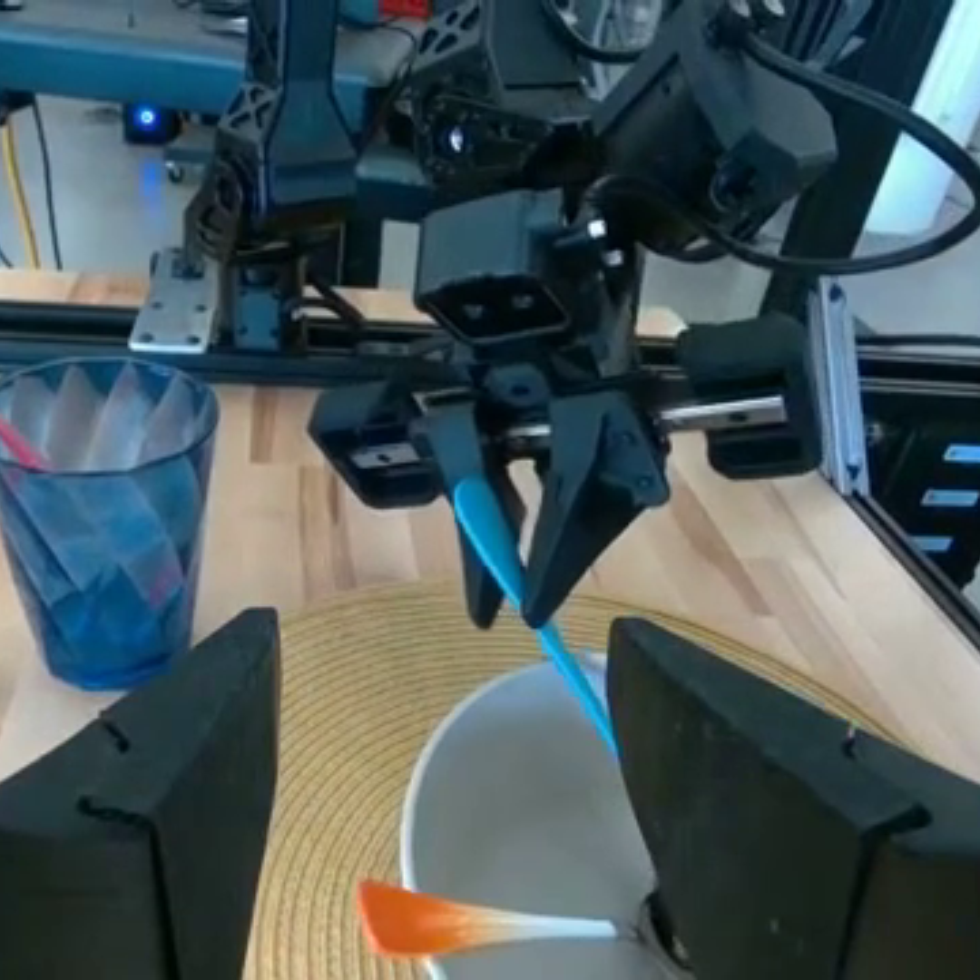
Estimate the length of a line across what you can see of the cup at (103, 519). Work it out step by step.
Physical size ≈ 7.5 cm
Edge pixels: (7, 551), (206, 486)
Apparent size = sqrt((206 - 7)^2 + (551 - 486)^2) = 209 px
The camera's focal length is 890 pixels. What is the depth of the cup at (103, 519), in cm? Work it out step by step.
Distance from the camera = focal length * physical size / apparent size = 890 * 7.5 / 209 = 31.9 cm
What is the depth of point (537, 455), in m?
0.337
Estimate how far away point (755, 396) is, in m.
0.289
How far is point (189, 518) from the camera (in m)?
0.330
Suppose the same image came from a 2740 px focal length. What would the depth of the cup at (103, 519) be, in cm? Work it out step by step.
Distance from the camera = focal length * physical size / apparent size = 2740 * 7.5 / 209 = 98.3 cm
